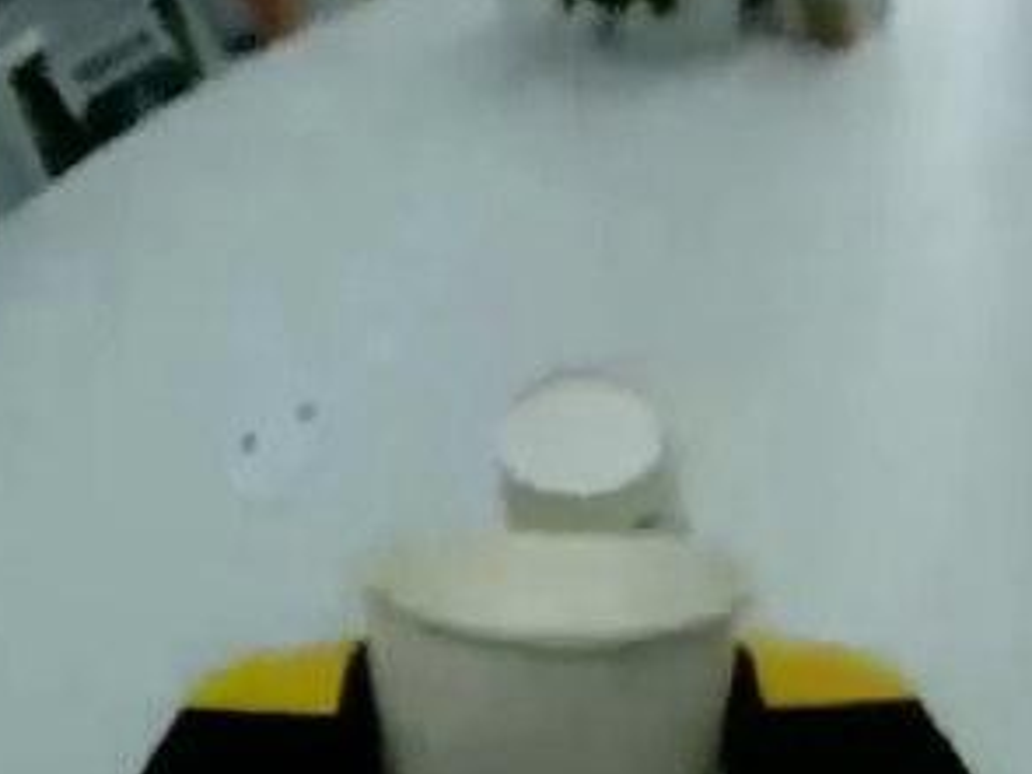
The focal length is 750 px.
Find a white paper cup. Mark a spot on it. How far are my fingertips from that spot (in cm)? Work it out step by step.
Where the fingertips would meet: pixel (514, 613), depth ≈ 12.4 cm
White paper cup: pixel (578, 436), depth ≈ 21.8 cm
Ahead = object depth - fingertip depth = 21.8 - 12.4 = 9.4 cm
Right of the fingertips ≈ 1.7 cm
Down from the fingertips ≈ -1.8 cm
Total distance = √(ahead² + right² + down²) = √(9.4² + 1.7² + (-1.8)²) = 9.7 cm
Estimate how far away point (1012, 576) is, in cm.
23.4
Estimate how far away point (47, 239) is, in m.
0.627
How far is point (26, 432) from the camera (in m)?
0.393
